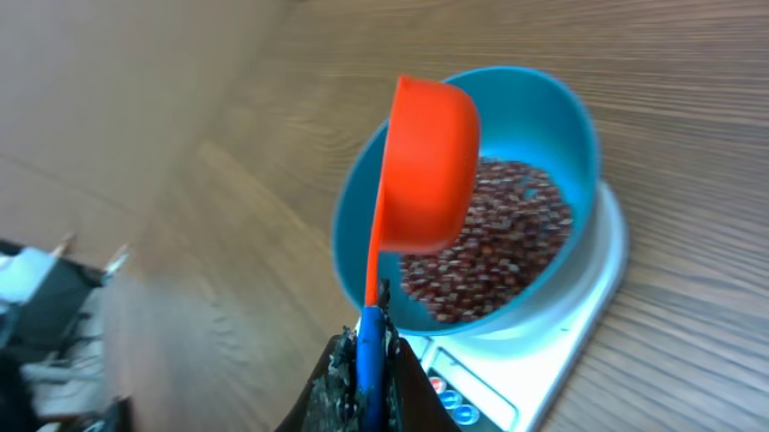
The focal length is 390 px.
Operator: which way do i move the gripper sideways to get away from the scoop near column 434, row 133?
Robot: Left.
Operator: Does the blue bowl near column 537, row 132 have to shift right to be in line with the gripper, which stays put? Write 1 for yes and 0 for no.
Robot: 0
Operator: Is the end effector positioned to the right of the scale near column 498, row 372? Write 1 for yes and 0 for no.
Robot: 0
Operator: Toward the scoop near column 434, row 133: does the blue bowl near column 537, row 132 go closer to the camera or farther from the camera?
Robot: Closer.
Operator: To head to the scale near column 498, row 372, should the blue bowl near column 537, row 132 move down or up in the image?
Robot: Down.
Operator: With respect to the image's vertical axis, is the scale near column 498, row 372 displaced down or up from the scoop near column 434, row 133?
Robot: Down.
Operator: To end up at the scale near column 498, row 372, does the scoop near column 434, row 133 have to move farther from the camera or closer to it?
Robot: Farther.
